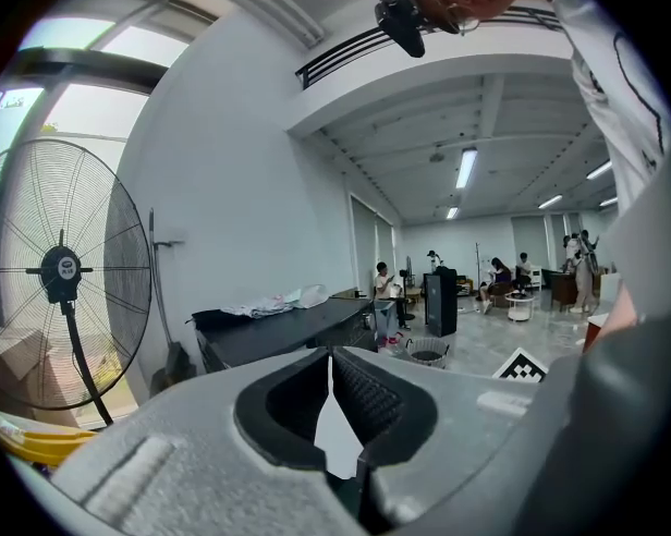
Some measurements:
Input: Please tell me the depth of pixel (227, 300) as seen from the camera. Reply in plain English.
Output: 0.851 metres, roughly.
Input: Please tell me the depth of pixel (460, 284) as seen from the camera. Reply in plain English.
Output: 4.338 metres, roughly.
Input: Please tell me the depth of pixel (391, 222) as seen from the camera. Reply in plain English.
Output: 4.403 metres, roughly.
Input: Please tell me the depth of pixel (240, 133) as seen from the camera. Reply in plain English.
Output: 0.899 metres, roughly.
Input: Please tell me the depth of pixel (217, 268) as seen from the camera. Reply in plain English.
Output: 0.816 metres, roughly.
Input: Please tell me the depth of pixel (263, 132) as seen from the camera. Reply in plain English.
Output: 1.067 metres, roughly.
